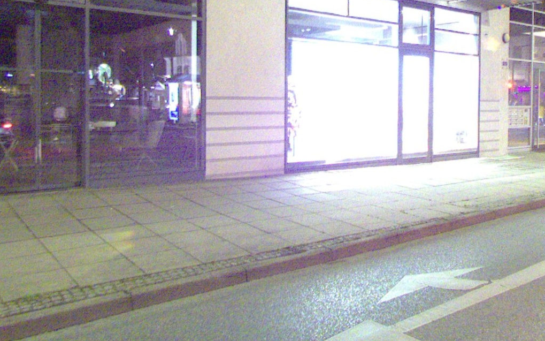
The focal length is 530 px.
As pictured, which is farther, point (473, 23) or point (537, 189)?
point (473, 23)

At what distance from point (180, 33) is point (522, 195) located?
755 cm

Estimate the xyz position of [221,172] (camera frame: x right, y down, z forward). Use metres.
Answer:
(-0.84, 0.02, 9.04)

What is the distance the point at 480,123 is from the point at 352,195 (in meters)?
6.73

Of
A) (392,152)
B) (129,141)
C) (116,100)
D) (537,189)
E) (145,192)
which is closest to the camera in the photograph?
(145,192)

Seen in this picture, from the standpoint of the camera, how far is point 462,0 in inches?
476

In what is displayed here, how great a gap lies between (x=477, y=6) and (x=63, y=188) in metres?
10.2

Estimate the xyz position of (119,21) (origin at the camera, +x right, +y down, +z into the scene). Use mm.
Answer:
(-3636, -3414, 12622)

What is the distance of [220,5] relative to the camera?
8678 millimetres

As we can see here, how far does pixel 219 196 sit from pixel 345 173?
3.07 meters

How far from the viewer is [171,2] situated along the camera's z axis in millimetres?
11793

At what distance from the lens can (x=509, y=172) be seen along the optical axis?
34.0ft

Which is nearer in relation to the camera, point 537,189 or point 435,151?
point 537,189

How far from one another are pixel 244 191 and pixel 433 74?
6.13 m

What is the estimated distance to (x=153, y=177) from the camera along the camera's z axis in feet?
27.5

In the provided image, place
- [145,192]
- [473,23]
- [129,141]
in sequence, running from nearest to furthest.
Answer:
[145,192] < [129,141] < [473,23]

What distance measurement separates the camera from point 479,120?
42.8ft

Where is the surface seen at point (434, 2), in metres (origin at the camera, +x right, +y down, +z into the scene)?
(3.70, -3.68, 11.61)

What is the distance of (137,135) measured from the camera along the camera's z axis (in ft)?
30.5

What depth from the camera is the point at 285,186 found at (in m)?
8.46

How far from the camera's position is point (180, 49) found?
37.7ft

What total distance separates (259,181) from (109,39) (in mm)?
8215

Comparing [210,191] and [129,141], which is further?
[129,141]
